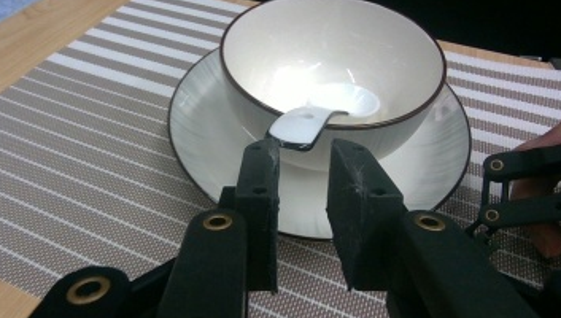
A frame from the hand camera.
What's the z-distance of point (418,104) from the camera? Roughly 176 mm.
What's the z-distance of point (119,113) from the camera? Roughly 246 mm.
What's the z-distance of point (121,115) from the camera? Roughly 245 mm.
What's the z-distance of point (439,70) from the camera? Roughly 171 mm.
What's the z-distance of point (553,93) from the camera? Roughly 275 mm.
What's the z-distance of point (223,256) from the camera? Roughly 60 mm.
